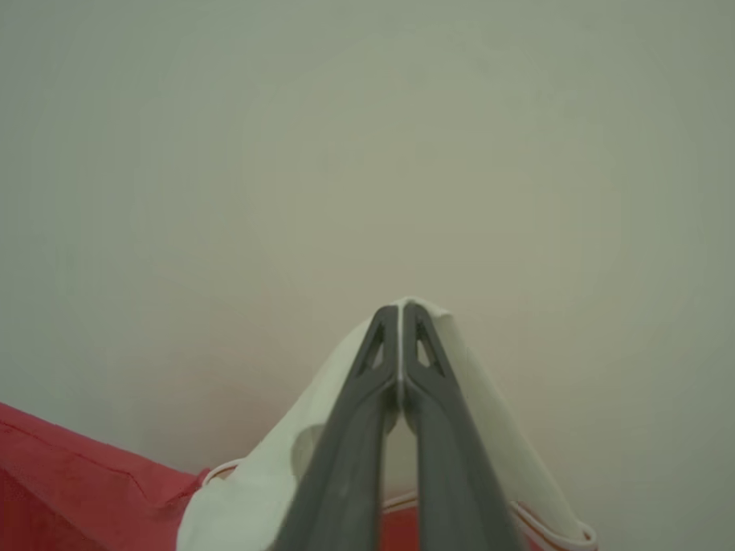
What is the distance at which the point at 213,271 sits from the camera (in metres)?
0.35

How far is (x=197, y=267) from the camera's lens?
0.36 m

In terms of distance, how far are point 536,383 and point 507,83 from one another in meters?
0.20

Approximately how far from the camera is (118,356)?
412 millimetres

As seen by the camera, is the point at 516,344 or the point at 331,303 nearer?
the point at 516,344

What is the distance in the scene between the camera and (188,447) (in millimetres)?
401

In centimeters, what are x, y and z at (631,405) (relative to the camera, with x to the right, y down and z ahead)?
(18.3, 8.9, 24.7)

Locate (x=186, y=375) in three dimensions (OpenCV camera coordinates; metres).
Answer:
(-0.167, 0.094, 0.384)

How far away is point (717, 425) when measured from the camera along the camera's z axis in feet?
0.75

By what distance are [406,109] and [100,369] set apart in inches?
15.50

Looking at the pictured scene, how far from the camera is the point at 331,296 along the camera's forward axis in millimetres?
317

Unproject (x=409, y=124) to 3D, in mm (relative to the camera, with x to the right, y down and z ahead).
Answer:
(29, -103, 275)

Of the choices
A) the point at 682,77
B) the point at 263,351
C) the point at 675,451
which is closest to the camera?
the point at 682,77

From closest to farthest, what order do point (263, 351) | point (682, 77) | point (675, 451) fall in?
point (682, 77), point (675, 451), point (263, 351)

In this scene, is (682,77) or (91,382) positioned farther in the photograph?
(91,382)

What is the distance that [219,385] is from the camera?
0.37m

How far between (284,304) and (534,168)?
21.5 cm

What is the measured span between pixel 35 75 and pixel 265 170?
0.848 ft

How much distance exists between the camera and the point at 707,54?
0.679 feet

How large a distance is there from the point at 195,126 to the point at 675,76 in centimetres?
33.5

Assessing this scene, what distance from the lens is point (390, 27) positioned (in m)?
0.27

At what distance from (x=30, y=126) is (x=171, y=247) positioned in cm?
18.8

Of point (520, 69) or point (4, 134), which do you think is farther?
point (4, 134)
